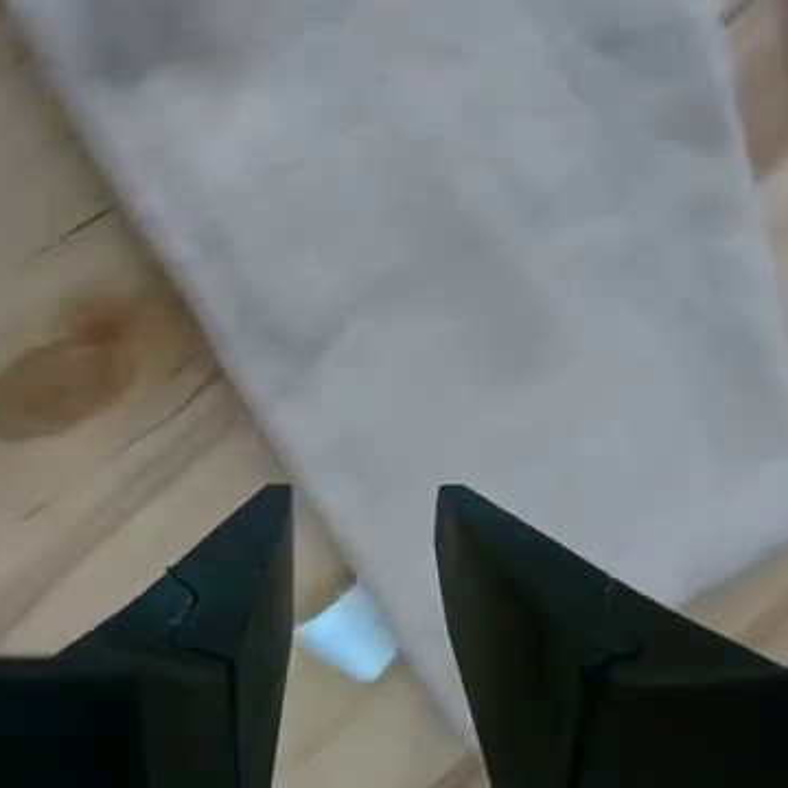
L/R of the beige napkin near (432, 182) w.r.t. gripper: right
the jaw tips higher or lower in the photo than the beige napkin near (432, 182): lower
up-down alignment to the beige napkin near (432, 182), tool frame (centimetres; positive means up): 5
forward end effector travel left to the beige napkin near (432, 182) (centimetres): 5
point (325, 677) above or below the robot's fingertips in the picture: below
